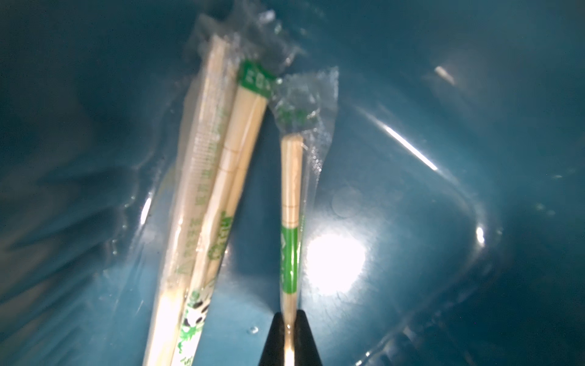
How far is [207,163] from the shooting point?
0.216 feet

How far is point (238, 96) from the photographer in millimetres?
60

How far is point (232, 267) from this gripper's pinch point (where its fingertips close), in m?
0.031

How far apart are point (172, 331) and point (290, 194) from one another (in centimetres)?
8.1

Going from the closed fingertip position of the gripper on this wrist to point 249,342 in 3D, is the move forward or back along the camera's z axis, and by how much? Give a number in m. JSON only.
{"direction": "forward", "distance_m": 0.018}

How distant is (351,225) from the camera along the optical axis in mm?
84

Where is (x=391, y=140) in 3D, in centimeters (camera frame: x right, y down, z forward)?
(3.4, -1.5, 6.8)

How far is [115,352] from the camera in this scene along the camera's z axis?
11.4cm

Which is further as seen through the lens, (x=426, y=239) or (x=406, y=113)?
(x=426, y=239)

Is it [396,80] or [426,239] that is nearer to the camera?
[396,80]

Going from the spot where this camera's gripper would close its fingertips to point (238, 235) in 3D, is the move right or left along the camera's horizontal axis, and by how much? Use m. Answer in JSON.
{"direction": "left", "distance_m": 0.021}

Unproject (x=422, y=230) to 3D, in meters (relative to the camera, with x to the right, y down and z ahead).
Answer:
(0.054, 0.016, 0.083)

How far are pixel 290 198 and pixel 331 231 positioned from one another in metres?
0.025

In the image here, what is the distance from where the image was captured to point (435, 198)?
7.7 centimetres

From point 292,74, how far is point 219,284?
0.087m

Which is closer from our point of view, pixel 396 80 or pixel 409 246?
pixel 396 80

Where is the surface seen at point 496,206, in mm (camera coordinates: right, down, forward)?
(79, 6, 78)

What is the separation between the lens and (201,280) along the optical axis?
83 millimetres

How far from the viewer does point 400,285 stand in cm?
9.8

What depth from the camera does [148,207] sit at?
0.077 meters

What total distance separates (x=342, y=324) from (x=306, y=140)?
9.5cm

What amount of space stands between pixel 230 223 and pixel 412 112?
2.79 inches

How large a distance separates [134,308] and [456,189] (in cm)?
15.2

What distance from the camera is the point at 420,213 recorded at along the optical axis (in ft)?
0.262

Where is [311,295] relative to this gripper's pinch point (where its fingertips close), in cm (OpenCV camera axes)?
(1.1, -0.2, 0.5)
